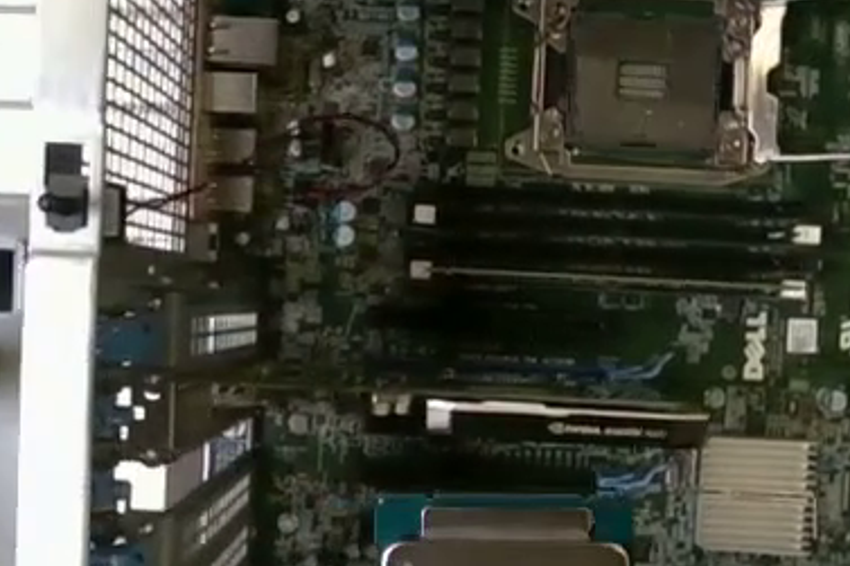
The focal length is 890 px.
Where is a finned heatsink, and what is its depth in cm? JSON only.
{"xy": [754, 497], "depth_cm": 34.6}
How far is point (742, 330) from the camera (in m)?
0.349
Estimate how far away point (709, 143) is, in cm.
34.2
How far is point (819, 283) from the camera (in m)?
0.349
